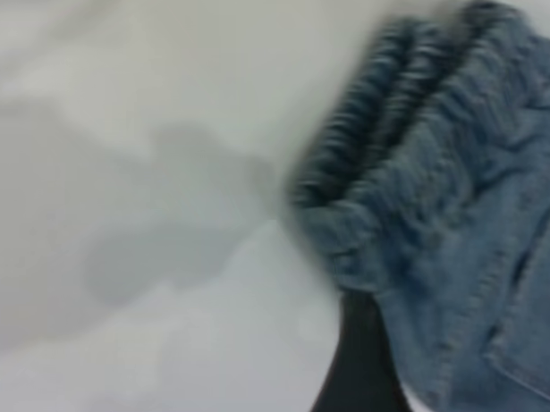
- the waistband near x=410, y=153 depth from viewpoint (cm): 23
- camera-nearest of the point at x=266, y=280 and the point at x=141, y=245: point at x=141, y=245
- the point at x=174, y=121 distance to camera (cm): 19
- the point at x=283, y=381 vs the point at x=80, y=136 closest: point at x=80, y=136
